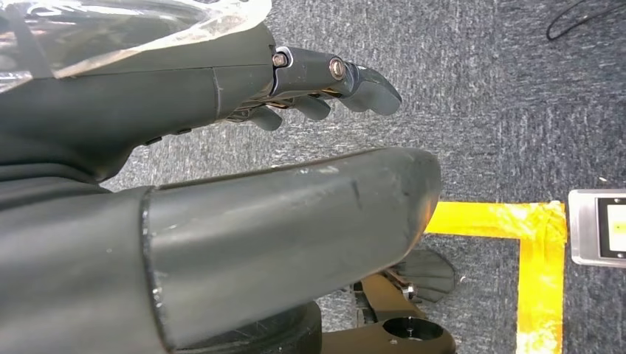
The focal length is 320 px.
The z-distance from the camera to point x=546, y=273 is 52.9 cm.
From the lens, point x=417, y=32 is about 67.5 cm away.
From where the picture was taken, point x=475, y=191 is about 59.5 cm away.
The camera sees point x=520, y=114 at a depth of 57.5 cm.
The actual distance between point x=417, y=32 and point x=520, y=114 is close to 26.8 cm.
